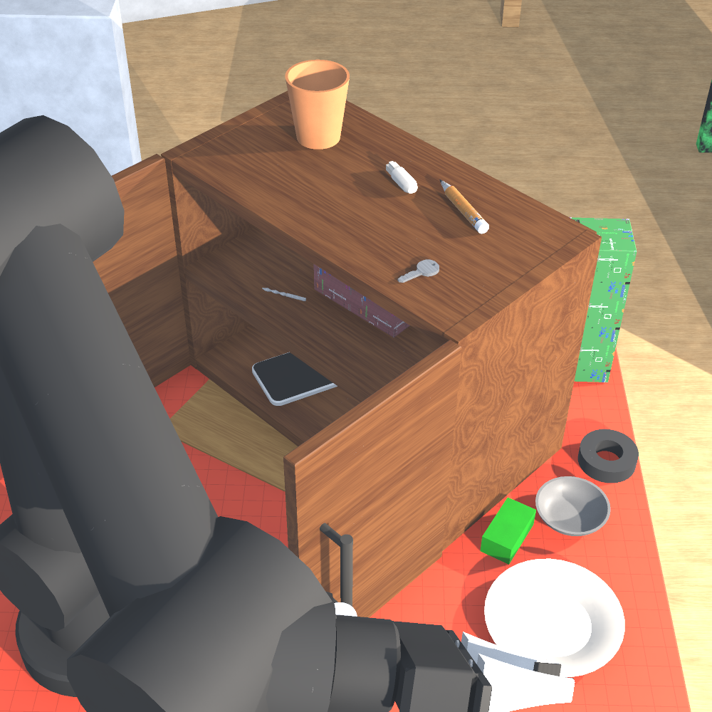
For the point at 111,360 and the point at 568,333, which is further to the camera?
the point at 568,333

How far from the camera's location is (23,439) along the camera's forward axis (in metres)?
0.90

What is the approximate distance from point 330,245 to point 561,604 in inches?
17.45

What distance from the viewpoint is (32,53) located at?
7.676 ft

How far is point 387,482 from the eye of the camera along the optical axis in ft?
3.49

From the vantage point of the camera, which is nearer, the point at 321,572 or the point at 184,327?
the point at 321,572

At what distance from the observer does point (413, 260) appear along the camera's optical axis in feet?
3.68

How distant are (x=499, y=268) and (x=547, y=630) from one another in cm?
37.4

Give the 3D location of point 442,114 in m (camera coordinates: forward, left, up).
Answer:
(3.404, -0.255, 0.709)

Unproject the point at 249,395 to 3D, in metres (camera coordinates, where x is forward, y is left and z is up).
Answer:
(1.400, 0.129, -0.048)

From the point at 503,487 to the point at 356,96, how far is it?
237.9 cm

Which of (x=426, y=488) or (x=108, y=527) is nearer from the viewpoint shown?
(x=108, y=527)

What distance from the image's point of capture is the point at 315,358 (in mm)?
1234

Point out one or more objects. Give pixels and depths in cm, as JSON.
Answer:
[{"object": "plug", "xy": [401, 177], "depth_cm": 120.0}, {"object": "key", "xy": [422, 270], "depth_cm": 110.5}]

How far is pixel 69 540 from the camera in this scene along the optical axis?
1001 mm

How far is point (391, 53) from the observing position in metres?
3.67

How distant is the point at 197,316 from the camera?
1.41m

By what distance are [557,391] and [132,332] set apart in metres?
0.49
